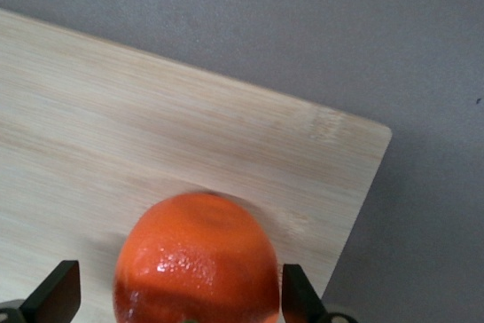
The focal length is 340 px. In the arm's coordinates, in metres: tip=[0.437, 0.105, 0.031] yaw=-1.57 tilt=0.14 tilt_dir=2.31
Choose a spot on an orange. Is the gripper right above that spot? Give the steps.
Orange: pixel (197, 281)
Where the gripper would land: (181, 282)
Error right in the image: about 0.012 m
Error up in the image: about 0.018 m
Image right, in the arm's axes = (cos(yaw), sin(yaw)) = (cos(-1.57), sin(-1.57)) = (0.001, -1.000)
Image up, in the arm's axes = (-sin(yaw), cos(yaw)) = (1.000, 0.001)
Move = error right * image right + error up * image up = 0.012 * (0.001, -1.000) + 0.018 * (1.000, 0.001) = (0.018, -0.012) m
Goal = tip + move = (0.437, 0.105) + (0.018, -0.012) = (0.455, 0.093) m
Length of the move = sqrt(0.018^2 + (-0.012)^2) = 0.022 m
Lined up (within 0.02 m)? 0.022 >= 0.02, so no
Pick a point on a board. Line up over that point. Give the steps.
Board: pixel (55, 131)
Where the gripper would land: (181, 282)
Error right in the image: about -0.068 m
Error up in the image: about 0.071 m
Image right, in the arm's axes = (cos(yaw), sin(yaw)) = (cos(-1.57), sin(-1.57)) = (0.001, -1.000)
Image up, in the arm's axes = (-sin(yaw), cos(yaw)) = (1.000, 0.001)
Move = error right * image right + error up * image up = -0.068 * (0.001, -1.000) + 0.071 * (1.000, 0.001) = (0.071, 0.068) m
Goal = tip + move = (0.437, 0.105) + (0.071, 0.068) = (0.508, 0.173) m
Length of the move = sqrt(0.071^2 + 0.068^2) = 0.098 m
Lined up before moving (within 0.02 m)? 0.098 >= 0.02, so no
